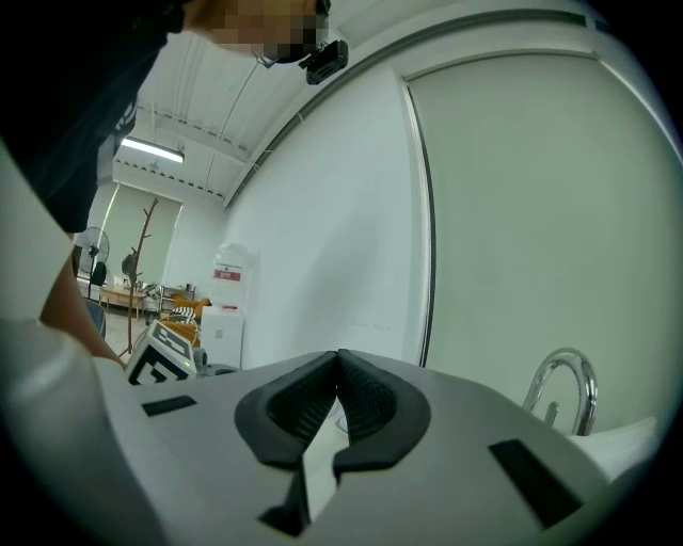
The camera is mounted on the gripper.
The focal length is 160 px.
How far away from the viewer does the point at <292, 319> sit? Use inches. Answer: 25.4 inches
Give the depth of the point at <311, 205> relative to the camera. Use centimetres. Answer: 72.4 centimetres
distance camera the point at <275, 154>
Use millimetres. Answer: 1517 millimetres
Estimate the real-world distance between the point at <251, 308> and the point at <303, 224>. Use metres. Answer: 0.689 metres
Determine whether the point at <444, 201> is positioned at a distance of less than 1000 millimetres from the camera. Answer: yes
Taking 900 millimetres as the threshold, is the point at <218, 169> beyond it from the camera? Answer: yes
